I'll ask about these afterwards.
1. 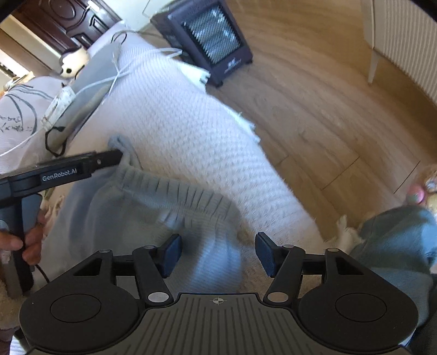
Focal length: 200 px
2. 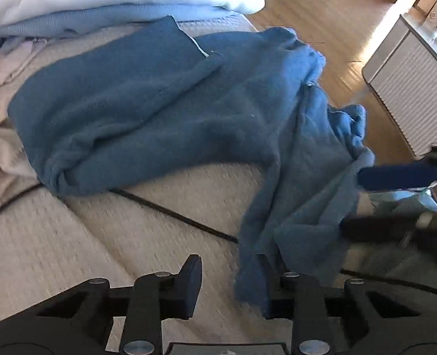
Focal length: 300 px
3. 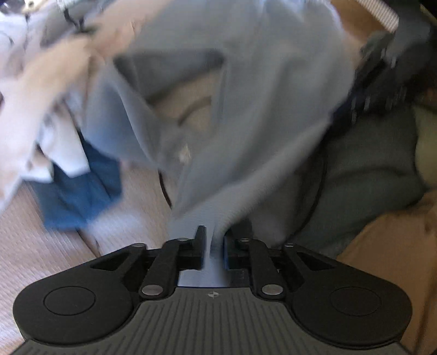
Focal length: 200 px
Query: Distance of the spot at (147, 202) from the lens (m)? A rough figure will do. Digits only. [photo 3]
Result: 0.29
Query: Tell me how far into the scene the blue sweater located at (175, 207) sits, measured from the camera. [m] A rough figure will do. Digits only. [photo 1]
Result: 0.15
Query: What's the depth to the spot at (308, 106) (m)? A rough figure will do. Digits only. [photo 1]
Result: 0.61
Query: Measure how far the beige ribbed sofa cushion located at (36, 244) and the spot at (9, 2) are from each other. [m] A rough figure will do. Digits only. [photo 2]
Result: 0.22
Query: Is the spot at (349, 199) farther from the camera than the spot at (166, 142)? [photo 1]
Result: Yes
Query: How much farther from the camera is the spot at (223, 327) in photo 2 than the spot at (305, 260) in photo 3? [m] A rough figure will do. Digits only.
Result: 0.11
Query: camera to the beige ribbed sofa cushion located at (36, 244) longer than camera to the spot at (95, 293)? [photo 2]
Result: Yes
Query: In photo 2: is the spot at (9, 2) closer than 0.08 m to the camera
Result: No
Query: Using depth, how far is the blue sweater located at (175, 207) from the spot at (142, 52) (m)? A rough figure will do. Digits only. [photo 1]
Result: 0.54
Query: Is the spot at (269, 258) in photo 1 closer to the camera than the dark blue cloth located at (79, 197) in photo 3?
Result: Yes
